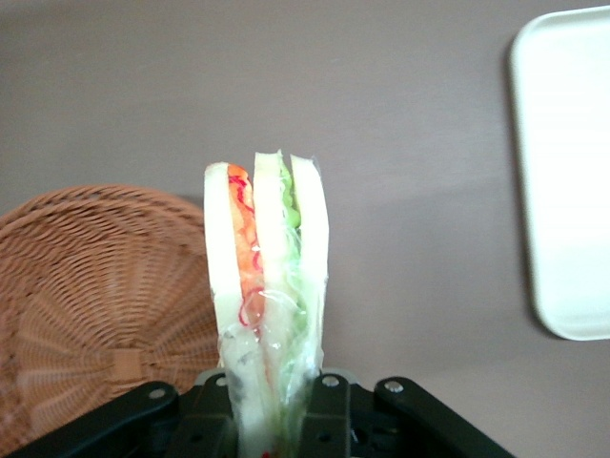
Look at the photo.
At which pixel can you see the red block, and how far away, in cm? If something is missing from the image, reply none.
none
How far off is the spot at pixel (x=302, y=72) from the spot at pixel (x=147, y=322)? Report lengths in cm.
approximately 24.9 cm
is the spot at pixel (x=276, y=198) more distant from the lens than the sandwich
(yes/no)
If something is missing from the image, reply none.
yes
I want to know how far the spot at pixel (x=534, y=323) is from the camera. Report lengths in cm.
approximately 30.9 cm
